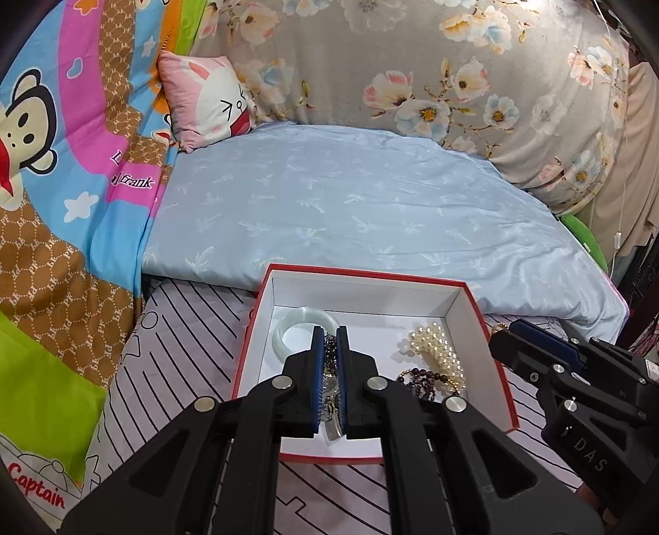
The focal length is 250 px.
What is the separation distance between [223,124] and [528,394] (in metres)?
0.954

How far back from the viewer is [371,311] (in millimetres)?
300

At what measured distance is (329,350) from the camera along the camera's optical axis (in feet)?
0.409

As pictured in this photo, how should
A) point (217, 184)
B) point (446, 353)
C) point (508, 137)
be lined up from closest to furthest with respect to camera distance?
point (446, 353)
point (217, 184)
point (508, 137)

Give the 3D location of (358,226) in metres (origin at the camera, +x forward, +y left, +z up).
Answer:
(0.389, -0.045, 0.063)

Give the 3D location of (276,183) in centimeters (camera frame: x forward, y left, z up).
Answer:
(46.9, 10.3, 16.4)

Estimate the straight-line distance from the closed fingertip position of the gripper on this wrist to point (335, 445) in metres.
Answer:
0.132

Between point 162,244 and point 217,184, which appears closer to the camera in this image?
point 162,244

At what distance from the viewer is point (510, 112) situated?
69.0cm

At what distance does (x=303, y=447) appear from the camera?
178 mm

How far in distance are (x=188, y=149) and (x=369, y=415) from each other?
0.772m

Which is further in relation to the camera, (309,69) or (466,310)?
(309,69)

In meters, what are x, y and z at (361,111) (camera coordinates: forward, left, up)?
(0.836, -0.122, 0.596)

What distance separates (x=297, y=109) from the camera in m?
0.834

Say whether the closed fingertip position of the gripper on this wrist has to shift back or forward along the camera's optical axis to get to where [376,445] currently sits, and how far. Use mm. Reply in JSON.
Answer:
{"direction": "forward", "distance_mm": 55}

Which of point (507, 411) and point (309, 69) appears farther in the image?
point (309, 69)

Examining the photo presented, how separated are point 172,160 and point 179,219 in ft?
0.981

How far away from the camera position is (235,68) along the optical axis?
27.33 inches

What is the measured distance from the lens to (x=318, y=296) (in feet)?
0.937

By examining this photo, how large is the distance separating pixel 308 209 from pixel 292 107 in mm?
679

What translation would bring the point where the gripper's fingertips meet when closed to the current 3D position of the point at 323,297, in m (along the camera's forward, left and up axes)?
(0.155, 0.006, 0.001)

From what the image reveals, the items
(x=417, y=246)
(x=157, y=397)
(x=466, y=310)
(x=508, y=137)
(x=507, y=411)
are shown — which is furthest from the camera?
(x=508, y=137)

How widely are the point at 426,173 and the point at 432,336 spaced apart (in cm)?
57.6

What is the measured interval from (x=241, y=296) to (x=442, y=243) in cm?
31.4

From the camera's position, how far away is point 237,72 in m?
0.707

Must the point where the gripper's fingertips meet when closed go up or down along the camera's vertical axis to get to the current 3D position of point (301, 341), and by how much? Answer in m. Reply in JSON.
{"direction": "down", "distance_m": 0.045}

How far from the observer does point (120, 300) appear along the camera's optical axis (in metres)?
0.247
